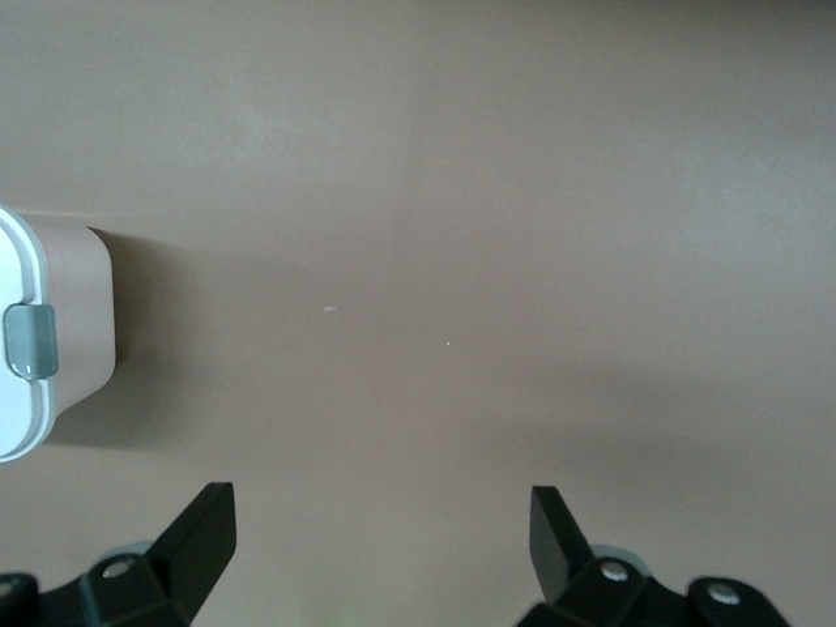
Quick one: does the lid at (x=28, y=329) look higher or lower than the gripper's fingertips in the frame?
Higher
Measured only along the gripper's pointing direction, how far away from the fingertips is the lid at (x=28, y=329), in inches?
Approximately 10.4 inches
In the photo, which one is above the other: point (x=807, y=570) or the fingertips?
The fingertips
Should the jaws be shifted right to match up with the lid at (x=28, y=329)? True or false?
False
